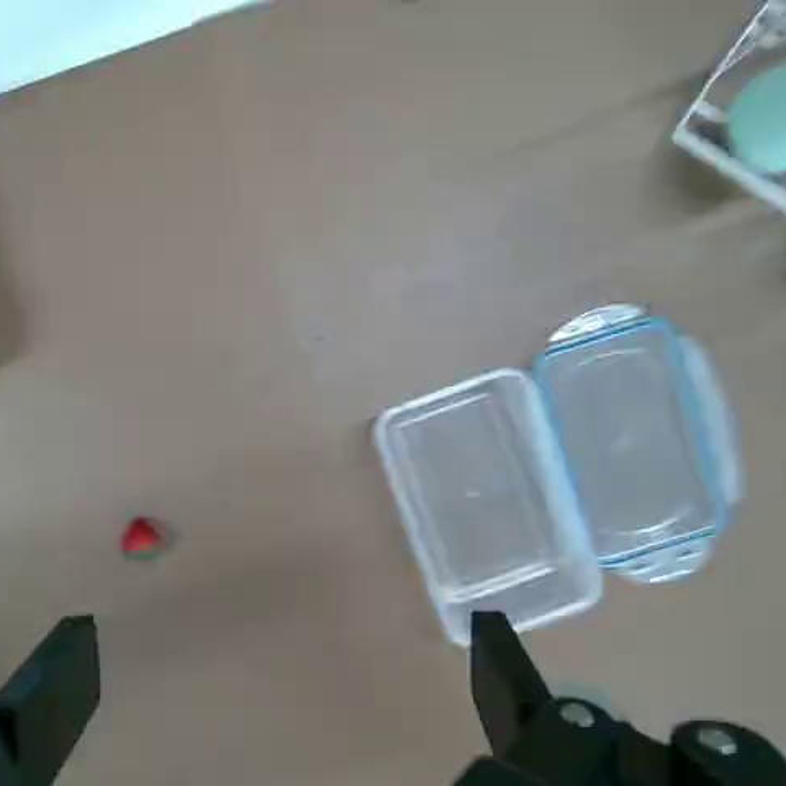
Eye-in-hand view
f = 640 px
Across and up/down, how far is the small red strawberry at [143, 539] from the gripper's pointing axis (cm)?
left: 15.1 centimetres, then down: 11.5 centimetres

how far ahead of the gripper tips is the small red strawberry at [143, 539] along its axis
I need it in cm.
roughly 38.3 centimetres

